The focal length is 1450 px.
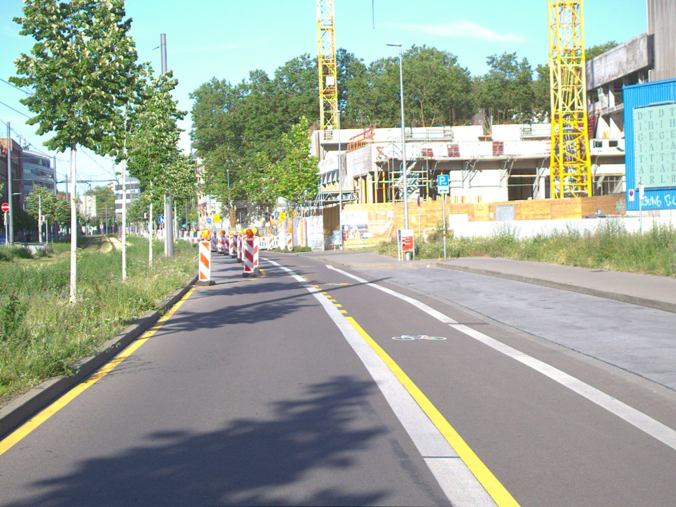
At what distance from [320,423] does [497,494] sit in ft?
10.1

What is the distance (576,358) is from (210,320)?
8.32m

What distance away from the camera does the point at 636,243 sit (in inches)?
1570

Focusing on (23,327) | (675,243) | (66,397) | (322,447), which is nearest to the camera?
(322,447)

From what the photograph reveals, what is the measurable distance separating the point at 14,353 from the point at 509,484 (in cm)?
756

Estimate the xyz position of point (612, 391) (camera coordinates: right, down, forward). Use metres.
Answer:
(2.61, 1.30, 13.81)

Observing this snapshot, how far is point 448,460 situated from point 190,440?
194 cm

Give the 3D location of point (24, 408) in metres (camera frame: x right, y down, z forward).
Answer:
(-2.46, 1.21, 11.35)

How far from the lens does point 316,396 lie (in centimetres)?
1316

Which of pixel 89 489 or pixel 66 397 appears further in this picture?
pixel 66 397

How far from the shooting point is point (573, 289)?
3190 centimetres

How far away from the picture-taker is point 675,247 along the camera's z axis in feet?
122

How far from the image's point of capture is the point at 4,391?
12.4m

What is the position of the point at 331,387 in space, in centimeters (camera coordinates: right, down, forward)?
(-7, 129, 1407)

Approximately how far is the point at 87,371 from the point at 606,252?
29041 millimetres

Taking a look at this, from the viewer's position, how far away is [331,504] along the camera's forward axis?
26.6ft

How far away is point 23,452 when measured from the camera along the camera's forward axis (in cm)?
989

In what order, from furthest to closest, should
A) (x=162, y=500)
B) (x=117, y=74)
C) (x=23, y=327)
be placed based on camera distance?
(x=117, y=74) > (x=23, y=327) > (x=162, y=500)

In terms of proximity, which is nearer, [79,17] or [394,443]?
[394,443]

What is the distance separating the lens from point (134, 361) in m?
16.7

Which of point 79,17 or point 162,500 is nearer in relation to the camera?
point 162,500

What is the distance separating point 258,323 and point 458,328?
322 cm

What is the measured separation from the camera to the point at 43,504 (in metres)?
8.02
